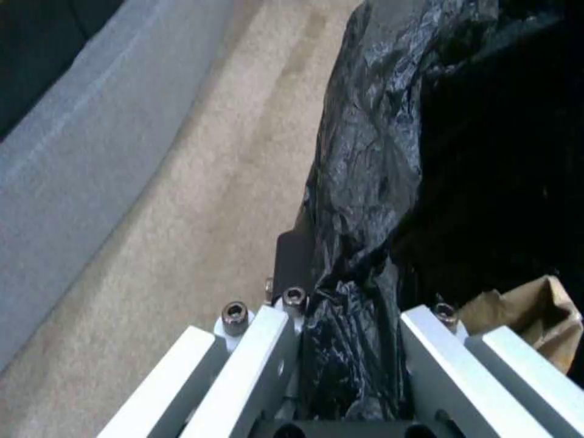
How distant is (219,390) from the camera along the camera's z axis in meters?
0.07

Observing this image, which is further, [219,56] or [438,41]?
[219,56]

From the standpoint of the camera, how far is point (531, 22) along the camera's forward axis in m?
0.13

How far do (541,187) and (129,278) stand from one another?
0.49 meters

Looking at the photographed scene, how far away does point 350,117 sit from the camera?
109 mm

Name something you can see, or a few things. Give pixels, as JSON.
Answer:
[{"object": "tan paper bag", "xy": [535, 316]}]

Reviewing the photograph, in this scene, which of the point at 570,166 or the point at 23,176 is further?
the point at 23,176

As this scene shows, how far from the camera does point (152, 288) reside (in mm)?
445

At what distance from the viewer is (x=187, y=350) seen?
80 millimetres

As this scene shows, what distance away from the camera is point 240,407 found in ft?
0.21

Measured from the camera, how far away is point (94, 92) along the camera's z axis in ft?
1.15

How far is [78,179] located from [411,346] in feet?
1.37

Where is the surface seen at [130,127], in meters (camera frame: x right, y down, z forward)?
(-0.233, -0.102, 0.424)

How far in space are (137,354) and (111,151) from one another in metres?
0.21

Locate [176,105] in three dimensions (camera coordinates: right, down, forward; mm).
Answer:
(-201, -150, 508)

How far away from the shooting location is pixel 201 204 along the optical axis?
506 millimetres

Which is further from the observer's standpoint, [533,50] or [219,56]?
[219,56]

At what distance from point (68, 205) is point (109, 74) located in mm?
131
